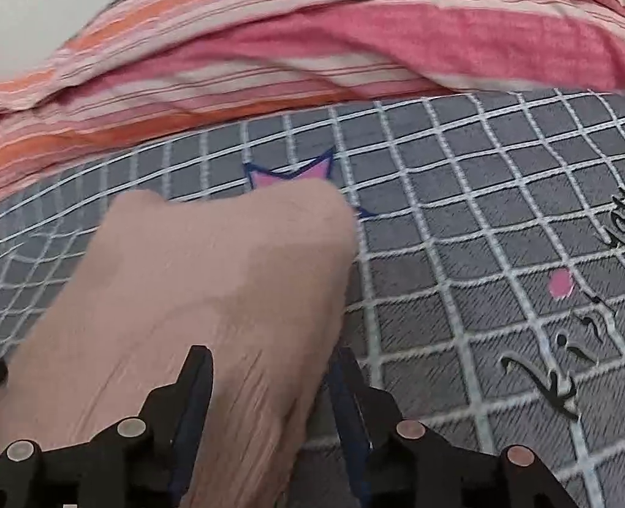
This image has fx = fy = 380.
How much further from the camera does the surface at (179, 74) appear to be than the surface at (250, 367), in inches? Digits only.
9.4
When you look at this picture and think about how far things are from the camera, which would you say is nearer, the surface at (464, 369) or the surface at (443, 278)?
surface at (464, 369)
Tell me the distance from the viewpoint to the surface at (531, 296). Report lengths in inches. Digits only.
7.0
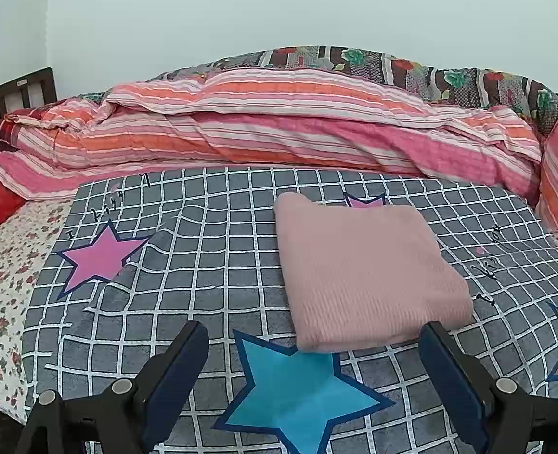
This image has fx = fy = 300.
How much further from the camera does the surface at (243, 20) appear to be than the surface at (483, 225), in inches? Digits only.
7.9
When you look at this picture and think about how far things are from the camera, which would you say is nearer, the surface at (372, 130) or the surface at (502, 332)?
surface at (502, 332)
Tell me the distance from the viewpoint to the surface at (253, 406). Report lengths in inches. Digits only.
9.7
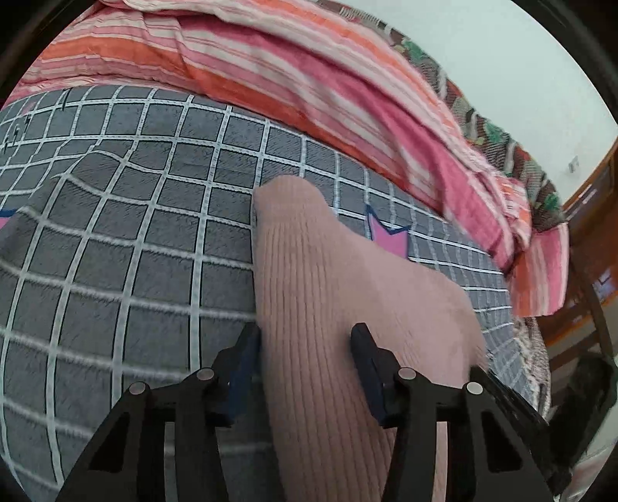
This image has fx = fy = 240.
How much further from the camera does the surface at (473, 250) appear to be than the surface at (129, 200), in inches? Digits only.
9.2
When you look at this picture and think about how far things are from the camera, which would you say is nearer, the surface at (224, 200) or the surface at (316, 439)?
surface at (316, 439)
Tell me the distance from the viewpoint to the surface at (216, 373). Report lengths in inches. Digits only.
3.1
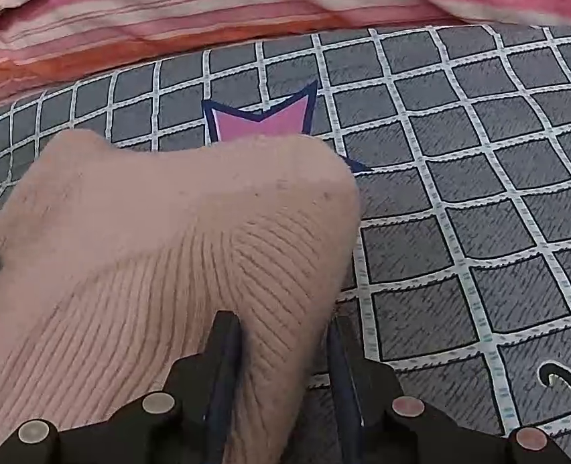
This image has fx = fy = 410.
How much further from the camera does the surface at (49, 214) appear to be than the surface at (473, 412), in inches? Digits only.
3.2
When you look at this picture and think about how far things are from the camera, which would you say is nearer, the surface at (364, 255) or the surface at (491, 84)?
surface at (364, 255)
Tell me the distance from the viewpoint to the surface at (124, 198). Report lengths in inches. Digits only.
7.5
